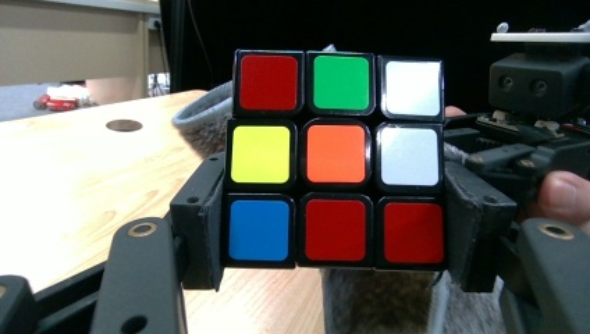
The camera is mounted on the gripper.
* **depth excess of pixel (86, 48) over pixel (85, 216):** 1.180 meters
* **deeper of the cube @ (337, 157) and pixel (105, 52):** pixel (105, 52)
* **farther from camera (pixel (434, 96) vs pixel (191, 66)):** pixel (191, 66)
* **estimated depth of pixel (276, 237):** 0.083 meters
